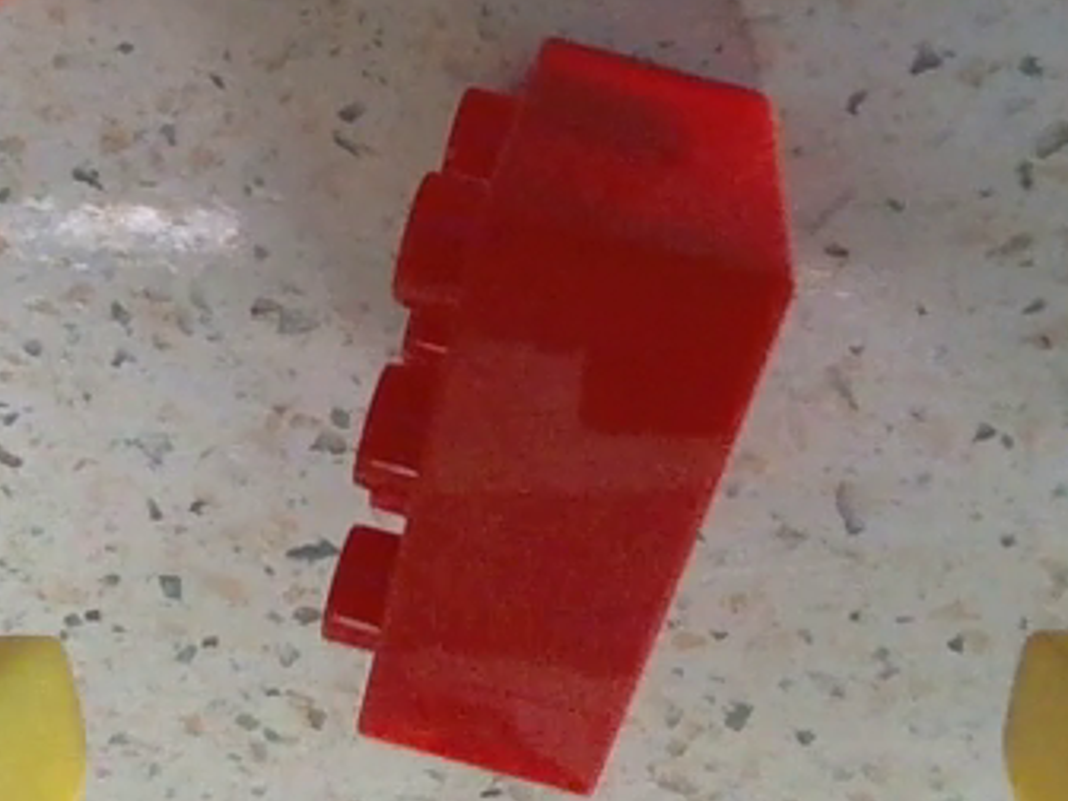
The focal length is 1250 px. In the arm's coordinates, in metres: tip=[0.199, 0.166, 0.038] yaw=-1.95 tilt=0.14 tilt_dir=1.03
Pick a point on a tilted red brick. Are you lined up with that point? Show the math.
Tilted red brick: pixel (567, 414)
Spot straight below the gripper: (541, 697)
Error right in the picture ≈ 0.003 m
Error up in the picture ≈ 0.026 m
Picture right, in the arm's axes = (cos(yaw), sin(yaw)) = (cos(-1.95), sin(-1.95)) = (-0.370, -0.929)
Picture up, in the arm's axes = (-sin(yaw), cos(yaw)) = (0.929, -0.370)
Move = error right × picture right + error up × picture up = 0.003 × (-0.370, -0.929) + 0.026 × (0.929, -0.370) = (0.023, -0.012) m
New position = tip + move = (0.199, 0.166) + (0.023, -0.012) = (0.222, 0.154) m
Distance to move = √(0.023² + (-0.012)²) = 0.026 m
Lined up (within 0.02 m)? 0.026 ≥ 0.02, so no
